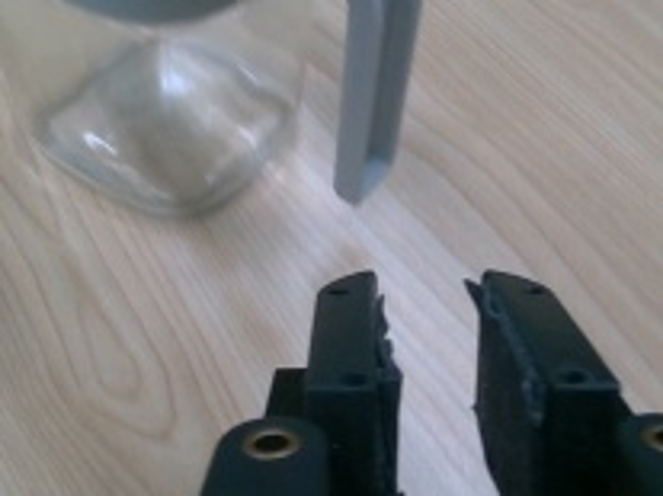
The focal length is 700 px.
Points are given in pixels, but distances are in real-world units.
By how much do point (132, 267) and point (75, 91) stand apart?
0.070 m

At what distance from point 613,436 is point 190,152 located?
0.172m

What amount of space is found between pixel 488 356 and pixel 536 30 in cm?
22.7

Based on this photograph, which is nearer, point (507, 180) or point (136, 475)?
point (136, 475)

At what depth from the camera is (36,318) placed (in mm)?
183

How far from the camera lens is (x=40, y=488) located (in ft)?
0.522

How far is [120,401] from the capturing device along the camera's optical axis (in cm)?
17.3

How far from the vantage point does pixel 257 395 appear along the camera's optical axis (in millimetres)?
179

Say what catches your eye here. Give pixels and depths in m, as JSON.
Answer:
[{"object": "jar", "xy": [158, 107], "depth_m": 0.228}]

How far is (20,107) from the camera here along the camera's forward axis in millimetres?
224

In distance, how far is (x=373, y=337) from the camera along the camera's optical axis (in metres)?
0.087

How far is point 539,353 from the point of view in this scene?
0.258ft

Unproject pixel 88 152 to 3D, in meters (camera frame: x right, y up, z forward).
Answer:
(-0.072, 0.028, 0.214)

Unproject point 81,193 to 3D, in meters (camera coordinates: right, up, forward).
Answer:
(-0.072, 0.016, 0.208)

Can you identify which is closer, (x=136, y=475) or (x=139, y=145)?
(x=136, y=475)

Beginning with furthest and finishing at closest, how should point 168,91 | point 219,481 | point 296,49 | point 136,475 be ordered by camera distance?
point 296,49 > point 168,91 > point 136,475 > point 219,481

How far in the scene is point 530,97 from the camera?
260 millimetres

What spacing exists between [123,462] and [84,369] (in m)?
0.027
